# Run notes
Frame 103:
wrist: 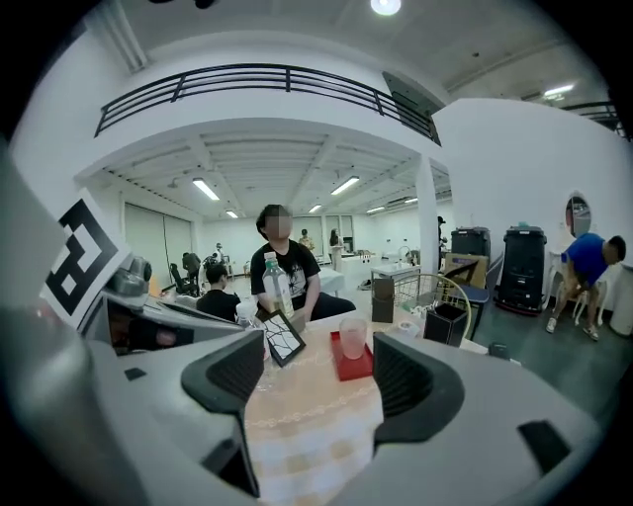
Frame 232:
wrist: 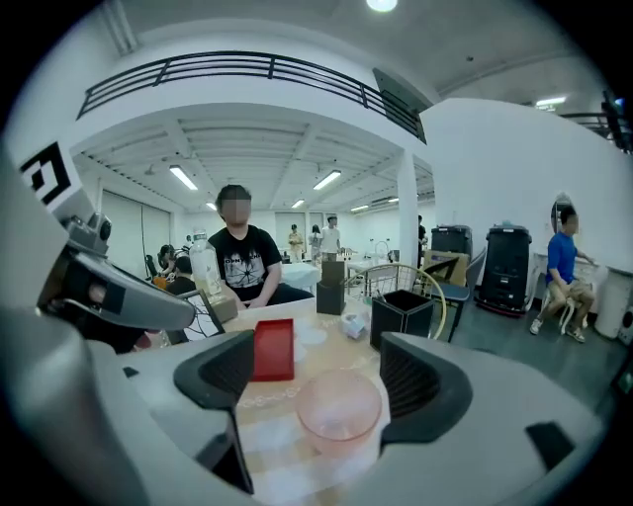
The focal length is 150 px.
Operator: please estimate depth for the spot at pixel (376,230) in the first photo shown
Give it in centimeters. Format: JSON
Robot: {"answer_cm": 510}
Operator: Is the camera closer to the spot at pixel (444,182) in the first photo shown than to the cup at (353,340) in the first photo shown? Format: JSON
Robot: {"answer": false}
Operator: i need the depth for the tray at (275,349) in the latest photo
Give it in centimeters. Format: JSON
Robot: {"answer_cm": 29}
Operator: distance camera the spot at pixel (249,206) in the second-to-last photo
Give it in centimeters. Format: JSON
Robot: {"answer_cm": 454}
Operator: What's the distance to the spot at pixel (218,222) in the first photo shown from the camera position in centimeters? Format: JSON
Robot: {"answer_cm": 450}
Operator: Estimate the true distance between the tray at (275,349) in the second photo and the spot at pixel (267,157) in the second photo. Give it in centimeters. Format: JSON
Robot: {"answer_cm": 313}
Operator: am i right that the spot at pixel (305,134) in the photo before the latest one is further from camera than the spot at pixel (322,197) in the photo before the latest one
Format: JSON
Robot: {"answer": false}
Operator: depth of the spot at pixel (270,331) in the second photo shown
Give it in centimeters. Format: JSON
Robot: {"answer_cm": 36}
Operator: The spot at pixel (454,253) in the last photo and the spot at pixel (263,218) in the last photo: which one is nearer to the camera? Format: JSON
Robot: {"answer": "spot at pixel (454,253) in the last photo"}
